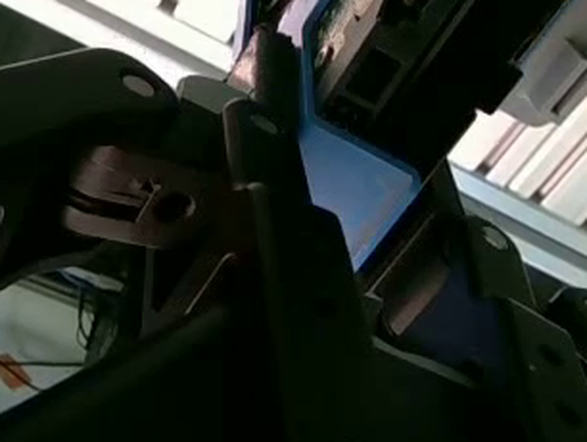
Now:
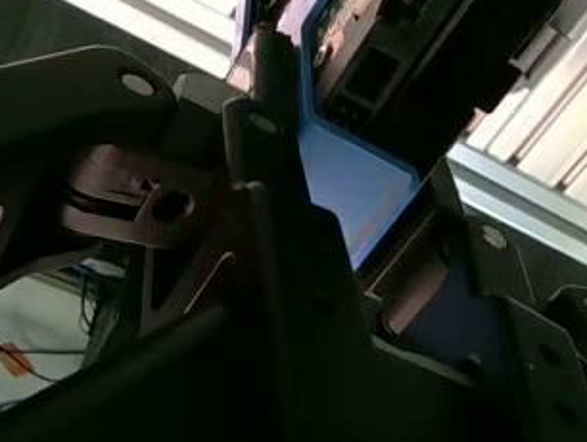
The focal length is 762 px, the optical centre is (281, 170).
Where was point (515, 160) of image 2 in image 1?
[538, 197]
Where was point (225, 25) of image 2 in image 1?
[221, 52]
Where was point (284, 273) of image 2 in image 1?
on the gripper
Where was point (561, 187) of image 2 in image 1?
out of view
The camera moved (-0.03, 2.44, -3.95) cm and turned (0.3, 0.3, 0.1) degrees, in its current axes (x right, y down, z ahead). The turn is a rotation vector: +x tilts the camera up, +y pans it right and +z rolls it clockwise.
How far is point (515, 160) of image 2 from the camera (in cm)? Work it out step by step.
Match in image 1: (538, 197)
Lens distortion: small
Corrected for the turn = (538, 197) rotated by (-0.3, -0.3, -0.1) degrees = (534, 201)
Disparity in y = 201 - 160 = 41 px
Pixels from centre = 201 - 170 = 31 px
Depth = (focal length · move down - pixels from centre · move ahead) / disparity = (762 · 2.44 - 31 · (-3.95)) / 41 = (1859.28 - (-122.45)) / 41 = 1981.73 / 41 = 48.3 cm
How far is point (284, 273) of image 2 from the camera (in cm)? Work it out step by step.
Match in image 1: it moves with the camera, so can't triangulate
Depth by eye ≈ 8.5 cm
